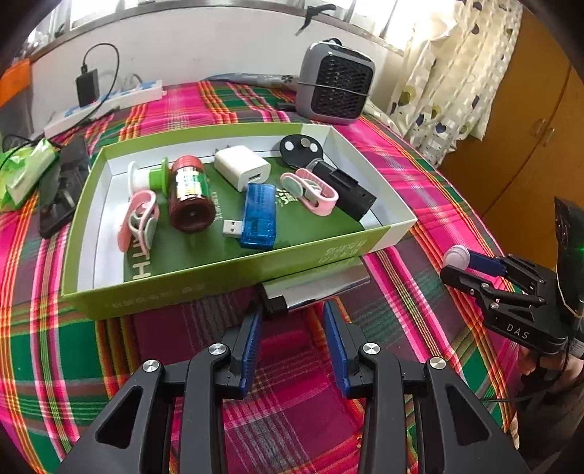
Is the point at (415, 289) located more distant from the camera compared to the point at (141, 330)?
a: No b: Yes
b

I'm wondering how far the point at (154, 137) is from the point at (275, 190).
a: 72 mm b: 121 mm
b

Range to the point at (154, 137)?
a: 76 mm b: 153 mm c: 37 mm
b

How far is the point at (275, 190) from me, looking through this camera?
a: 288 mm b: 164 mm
b

